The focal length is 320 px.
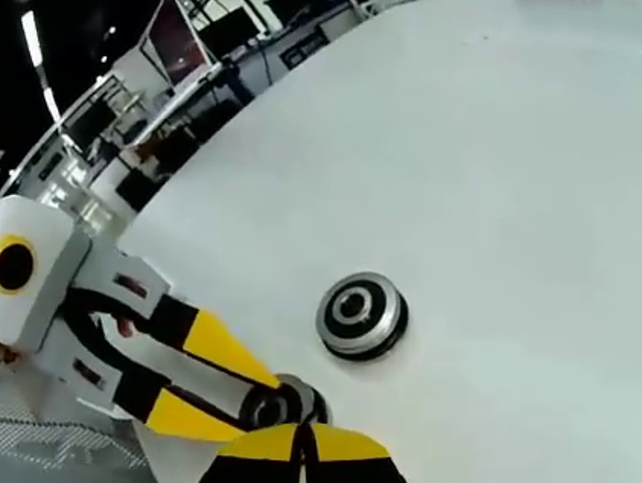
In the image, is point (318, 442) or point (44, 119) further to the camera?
point (44, 119)

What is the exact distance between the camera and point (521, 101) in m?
0.225

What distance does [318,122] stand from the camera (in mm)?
380

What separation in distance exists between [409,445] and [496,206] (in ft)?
0.453

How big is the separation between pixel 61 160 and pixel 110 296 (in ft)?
16.697

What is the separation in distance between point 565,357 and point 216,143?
1.984 ft

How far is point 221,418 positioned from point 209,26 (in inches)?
110.96

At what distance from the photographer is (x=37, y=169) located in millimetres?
3291

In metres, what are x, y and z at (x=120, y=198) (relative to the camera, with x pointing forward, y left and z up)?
(2.981, 2.145, 0.499)

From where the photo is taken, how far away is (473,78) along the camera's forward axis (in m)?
0.286

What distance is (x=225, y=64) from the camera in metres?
0.663

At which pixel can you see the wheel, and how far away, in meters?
(286, 399), 0.132 meters

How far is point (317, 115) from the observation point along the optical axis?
1.317 ft

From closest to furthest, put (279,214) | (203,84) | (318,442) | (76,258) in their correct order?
(318,442) → (76,258) → (279,214) → (203,84)

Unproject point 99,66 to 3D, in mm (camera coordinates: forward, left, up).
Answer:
(3449, 3229, 2716)

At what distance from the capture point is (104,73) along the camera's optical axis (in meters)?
3.602

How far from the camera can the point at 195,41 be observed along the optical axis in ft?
1.825
